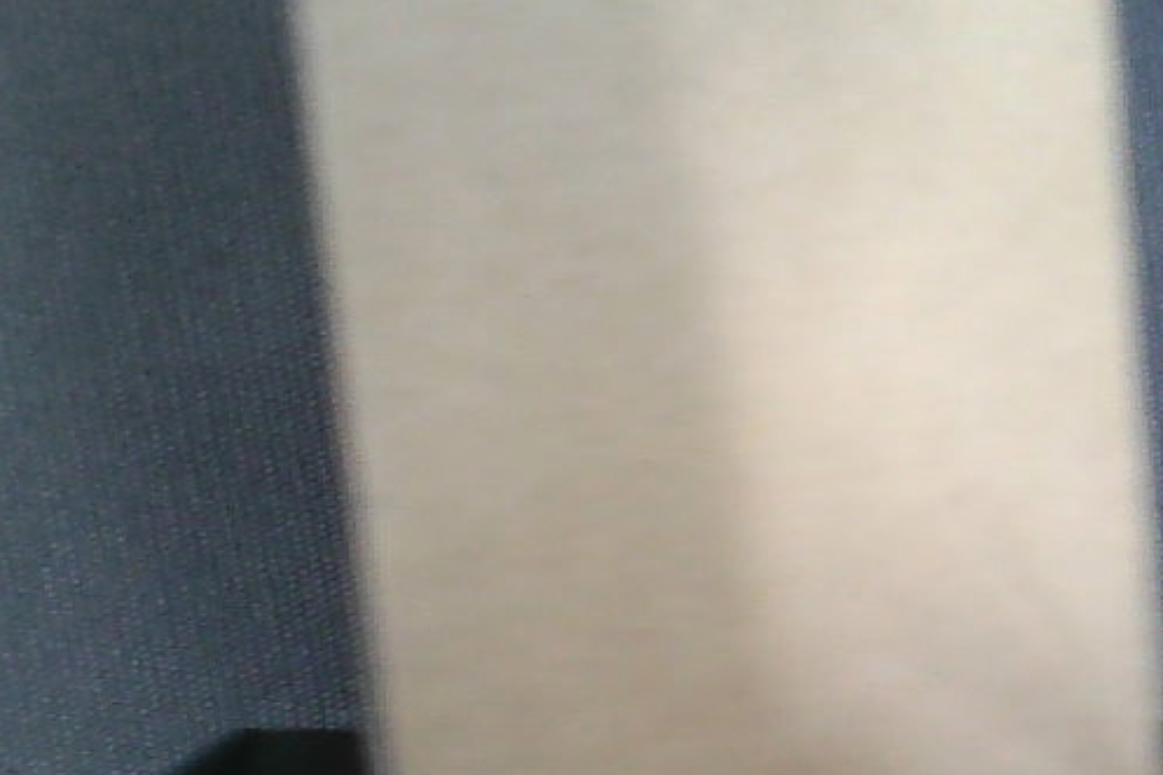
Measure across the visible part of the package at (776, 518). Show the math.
True span ≈ 5.2 cm
Edge pixels: (362, 549), (1146, 492)
Span in pixels = √((1146 − 362)² + (549 − 492)²) = 786 px
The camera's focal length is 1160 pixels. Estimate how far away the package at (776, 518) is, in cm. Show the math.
Distance = focal length × true span / span in pixels = 1160 × 5.2 / 786 = 7.7 cm
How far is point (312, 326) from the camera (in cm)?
22.0
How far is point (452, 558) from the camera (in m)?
0.076
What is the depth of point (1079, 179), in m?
0.078
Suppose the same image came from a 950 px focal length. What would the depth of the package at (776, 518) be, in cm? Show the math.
Distance = focal length × true span / span in pixels = 950 × 5.2 / 786 = 6.3 cm
